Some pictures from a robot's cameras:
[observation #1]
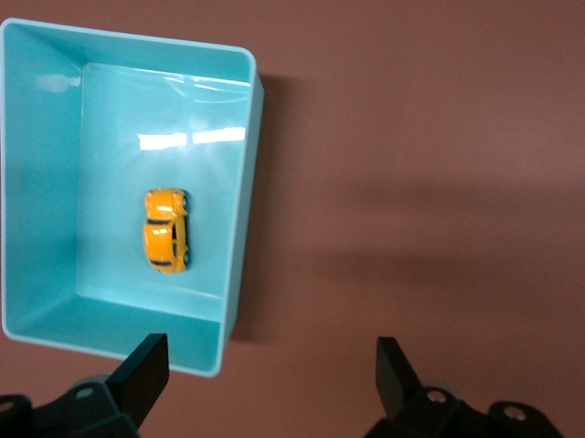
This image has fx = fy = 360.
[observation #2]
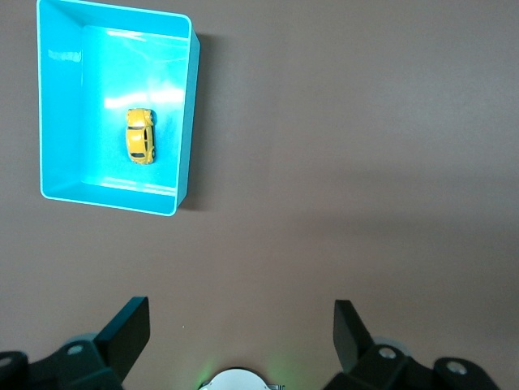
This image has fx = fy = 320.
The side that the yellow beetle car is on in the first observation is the left.
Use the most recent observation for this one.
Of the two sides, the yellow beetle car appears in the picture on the left.
